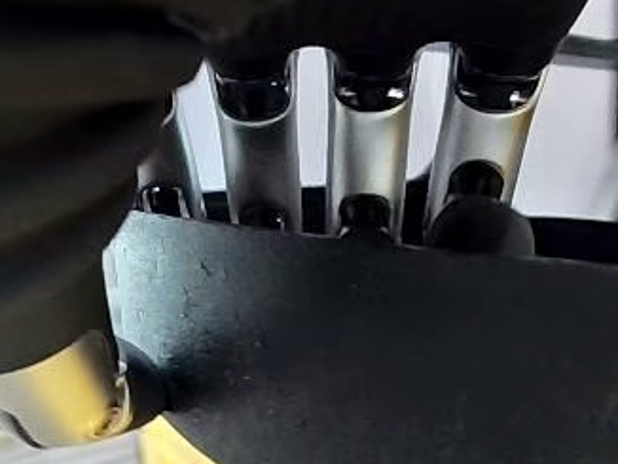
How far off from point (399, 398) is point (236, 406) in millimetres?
30

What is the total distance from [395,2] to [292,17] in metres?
0.014

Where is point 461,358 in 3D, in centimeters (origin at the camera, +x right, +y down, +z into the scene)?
(2.2, 1.8, 8.3)

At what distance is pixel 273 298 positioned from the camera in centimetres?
9.3

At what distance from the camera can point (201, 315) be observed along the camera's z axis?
0.335ft

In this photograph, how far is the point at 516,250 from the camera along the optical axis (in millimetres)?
116

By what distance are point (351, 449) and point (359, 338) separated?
0.064 feet

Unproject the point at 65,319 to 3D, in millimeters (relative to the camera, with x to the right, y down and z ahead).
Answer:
(-35, 13, 85)

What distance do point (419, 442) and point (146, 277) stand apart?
0.186ft

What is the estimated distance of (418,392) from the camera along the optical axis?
0.088m

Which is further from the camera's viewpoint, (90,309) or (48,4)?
(90,309)

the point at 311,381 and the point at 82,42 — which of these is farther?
the point at 311,381

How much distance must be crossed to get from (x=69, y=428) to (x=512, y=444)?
81 mm

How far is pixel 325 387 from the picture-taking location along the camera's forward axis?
0.310ft

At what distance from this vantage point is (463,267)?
0.079m

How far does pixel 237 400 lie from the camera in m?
0.101

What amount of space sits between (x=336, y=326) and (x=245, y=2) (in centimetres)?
4.6

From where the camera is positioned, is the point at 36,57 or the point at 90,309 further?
the point at 90,309

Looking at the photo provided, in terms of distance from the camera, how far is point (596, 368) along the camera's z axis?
78 millimetres

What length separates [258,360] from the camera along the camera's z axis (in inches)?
3.86

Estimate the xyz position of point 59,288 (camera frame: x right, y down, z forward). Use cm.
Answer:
(-3.1, 0.7, 7.6)
